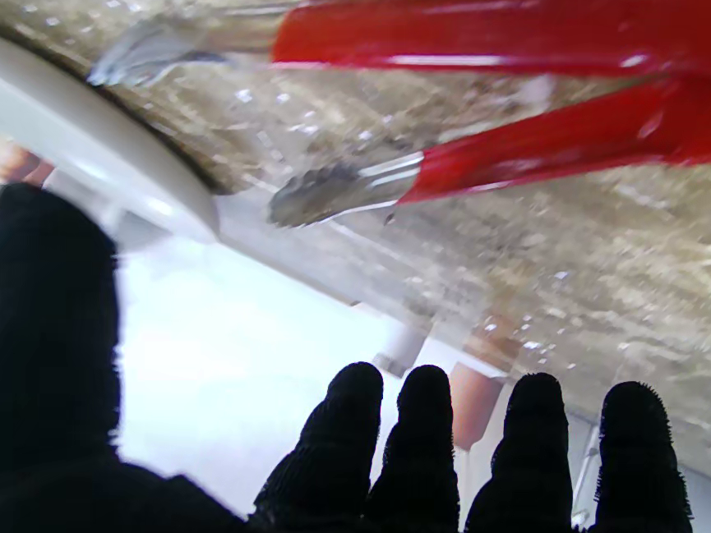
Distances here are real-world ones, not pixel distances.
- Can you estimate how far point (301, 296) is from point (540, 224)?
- Between point (540, 224) and point (301, 296), the distance is 50.7cm.
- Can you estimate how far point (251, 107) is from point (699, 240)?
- Between point (699, 240) and point (251, 107), the distance is 19.6cm.
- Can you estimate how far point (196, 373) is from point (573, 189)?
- Between point (573, 189) and point (196, 373), the distance is 59.7cm.
